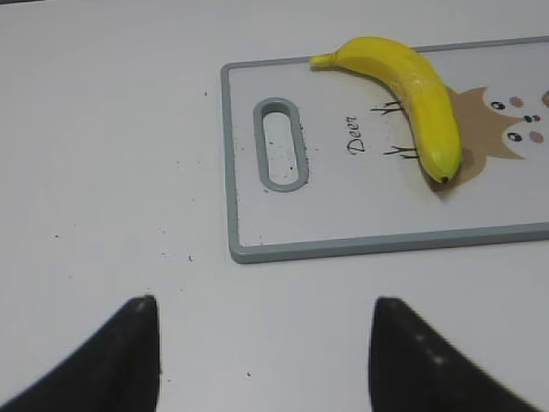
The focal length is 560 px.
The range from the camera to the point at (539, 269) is 16 inches.
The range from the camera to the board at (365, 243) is 16 inches.
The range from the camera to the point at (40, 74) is 21 inches.
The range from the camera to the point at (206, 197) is 17 inches.
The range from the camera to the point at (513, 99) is 20 inches.
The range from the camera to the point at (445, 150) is 17 inches.
